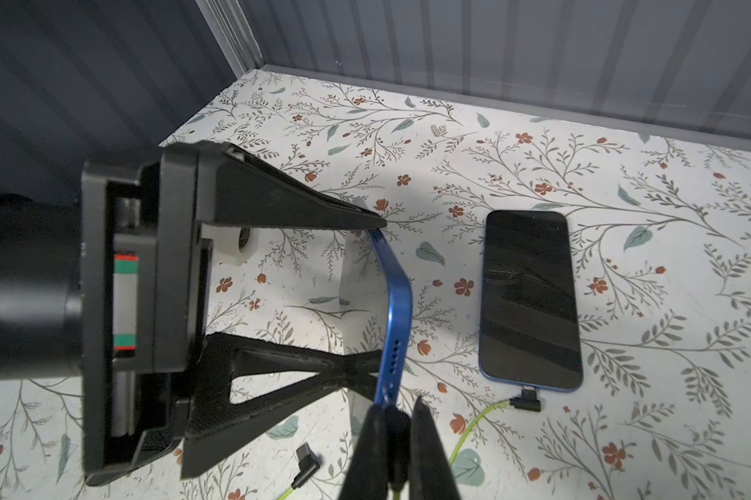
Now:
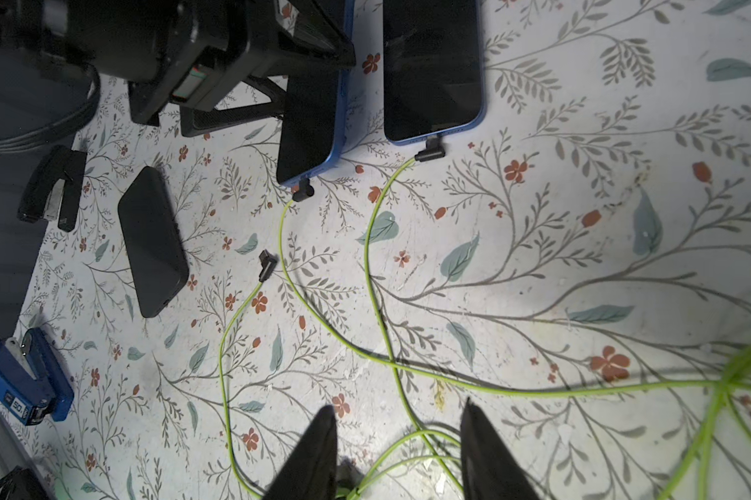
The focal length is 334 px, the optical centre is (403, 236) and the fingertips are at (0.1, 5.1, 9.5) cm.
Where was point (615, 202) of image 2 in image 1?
out of view
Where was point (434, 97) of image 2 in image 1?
[532, 348]
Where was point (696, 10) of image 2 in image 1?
out of view
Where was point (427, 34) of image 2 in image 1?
[526, 288]
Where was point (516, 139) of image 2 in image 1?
[612, 421]
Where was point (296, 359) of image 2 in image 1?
out of view
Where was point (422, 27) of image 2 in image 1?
[521, 281]
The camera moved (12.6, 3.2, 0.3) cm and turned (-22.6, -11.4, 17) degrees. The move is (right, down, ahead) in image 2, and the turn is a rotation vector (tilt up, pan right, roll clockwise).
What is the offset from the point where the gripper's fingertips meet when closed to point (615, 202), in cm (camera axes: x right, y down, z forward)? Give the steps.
Match in image 1: out of view, so can't triangulate
Depth: about 17.3 cm
Right of the camera: about 11.0 cm
Down from the camera: about -1.6 cm
Offset = (right, down, depth) - fingertips = (11.0, -1.6, 17.3) - (0.1, 5.1, 9.5) = (10.9, -6.7, 7.8) cm
Would the fingertips close on that exact spot? no
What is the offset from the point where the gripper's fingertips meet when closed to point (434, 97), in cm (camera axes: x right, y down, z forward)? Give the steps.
Match in image 1: (532, 348)
Lens distortion: small
With the camera's turn undone = (532, 348) rotated by (22.6, 11.4, -17) degrees = (620, 162)
Parallax in x = 620 - 434 = 186 px
Pixels from centre = 620 - 403 = 217 px
Depth = (focal length * move right - pixels from centre * move ahead) / parallax = (334 * 12.6 - 217 * 0.3) / 186 = (4208.4 - 65.1) / 186 = 4143.3 / 186 = 22.3 cm
Right of the camera: about 2.1 cm
Down from the camera: about -8.6 cm
Offset = (right, down, depth) - fingertips = (2.1, -8.6, 22.3) - (0.1, 5.1, 9.5) = (2.0, -13.7, 12.8) cm
Would the fingertips close on that exact spot? no
